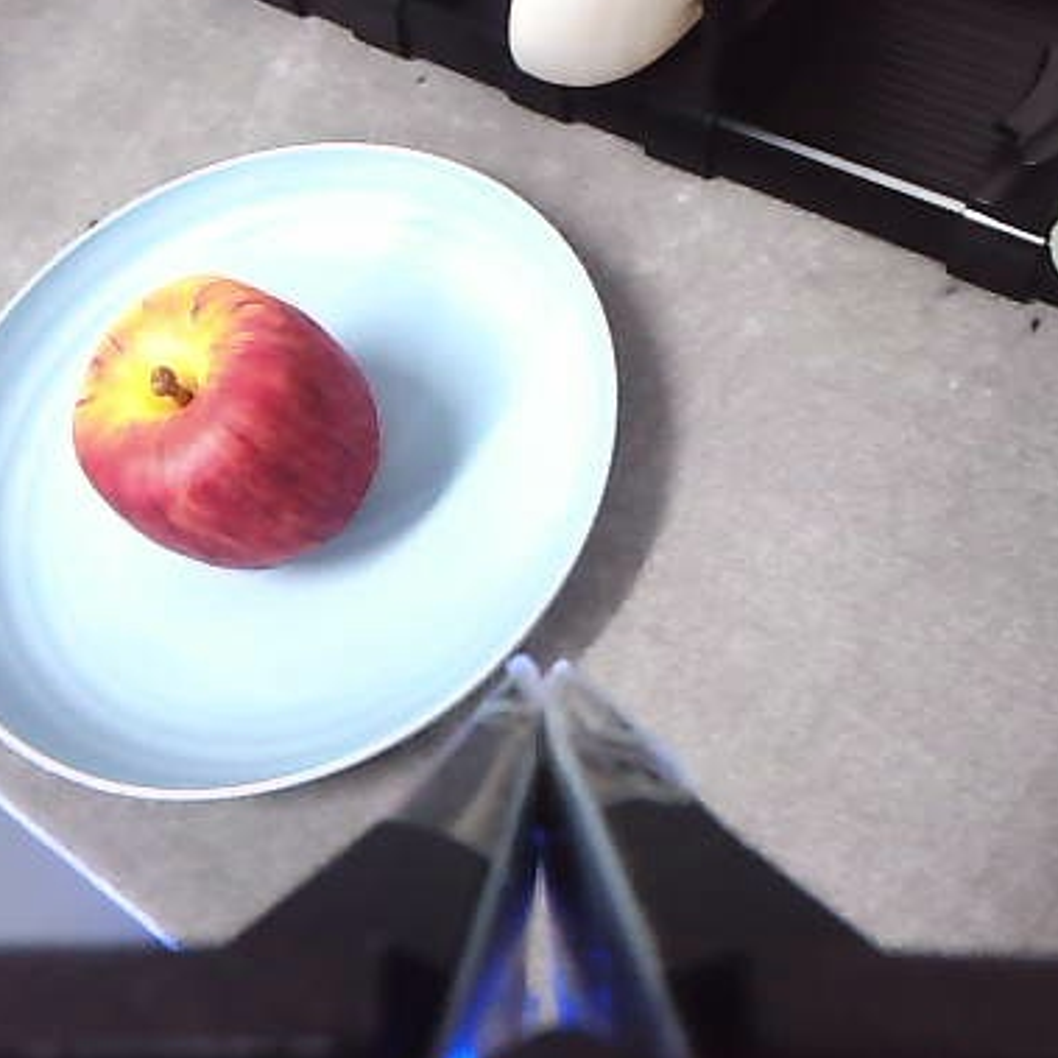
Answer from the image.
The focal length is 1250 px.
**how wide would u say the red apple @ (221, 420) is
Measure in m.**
About 0.075 metres.

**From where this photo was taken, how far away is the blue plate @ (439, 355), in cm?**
About 37.3 centimetres.

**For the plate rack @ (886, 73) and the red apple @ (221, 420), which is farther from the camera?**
The plate rack.

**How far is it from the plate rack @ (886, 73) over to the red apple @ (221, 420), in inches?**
About 9.1 inches.

